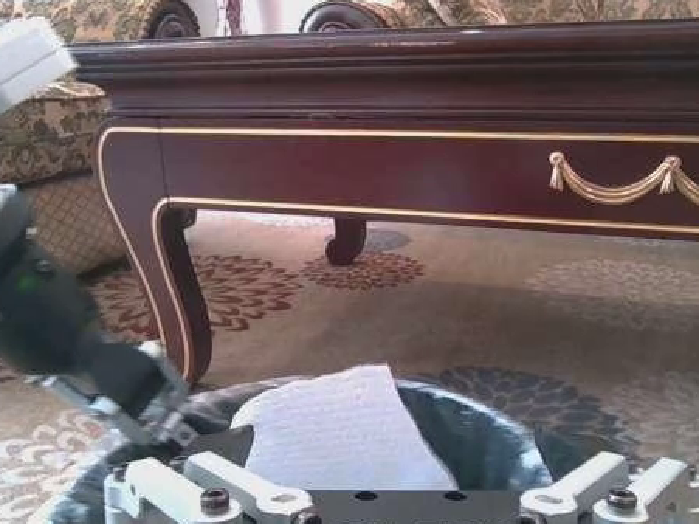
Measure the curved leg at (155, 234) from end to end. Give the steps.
Real span ≈ 37.0 cm
Endpoints: (118, 132), (205, 370)
Span in pixels = √((205 − 118)² + (370 − 132)²) = 253 px
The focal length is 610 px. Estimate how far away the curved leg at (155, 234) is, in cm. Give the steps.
Depth = focal length × real span / span in pixels = 610 × 37.0 / 253 = 89.2 cm
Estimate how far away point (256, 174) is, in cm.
76.2
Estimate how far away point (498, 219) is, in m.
0.69
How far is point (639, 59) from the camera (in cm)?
56.2
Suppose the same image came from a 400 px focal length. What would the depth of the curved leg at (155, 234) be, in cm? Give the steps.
Depth = focal length × real span / span in pixels = 400 × 37.0 / 253 = 58.5 cm
